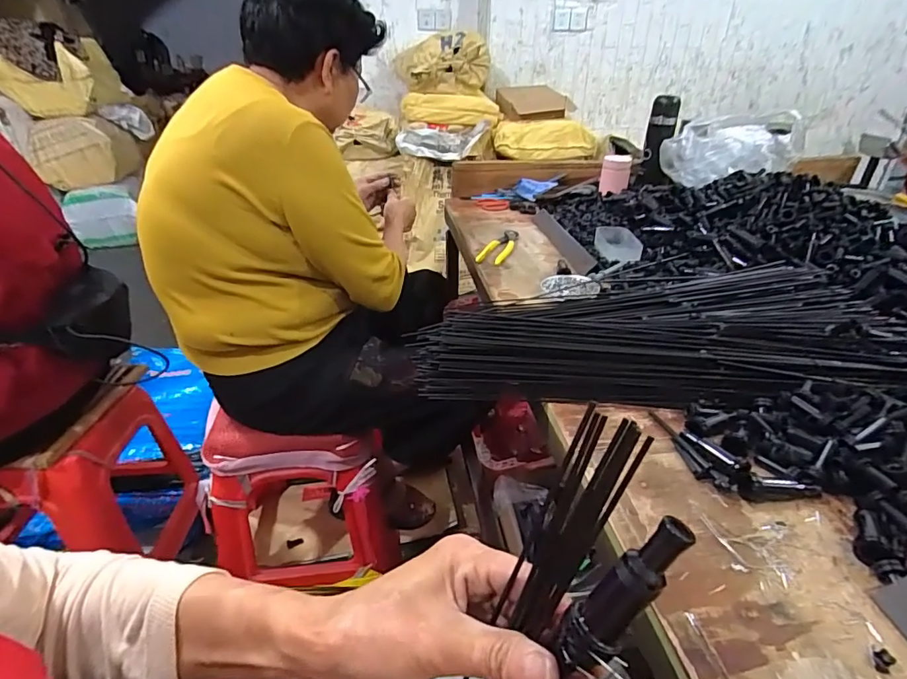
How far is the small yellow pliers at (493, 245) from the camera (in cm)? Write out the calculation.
Opposite edges: (480, 264), (514, 230)
Real size across the view ~ 9.2 cm
Size in pixels = sqrt((514 - 480)**2 + (264 - 230)**2) = 48 px
Focal length ~ 490 px
Distance from the camera = focal length * real size / size in pixels = 490 * 9.2 / 48 = 93.9 cm
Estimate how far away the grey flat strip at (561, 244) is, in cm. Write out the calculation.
Opposite edges: (534, 214), (589, 271)
Real size across the view ~ 15.9 cm
Size in pixels = sqrt((589 - 534)**2 + (271 - 214)**2) = 79 px
Distance from the camera = focal length * real size / size in pixels = 490 * 15.9 / 79 = 98.6 cm
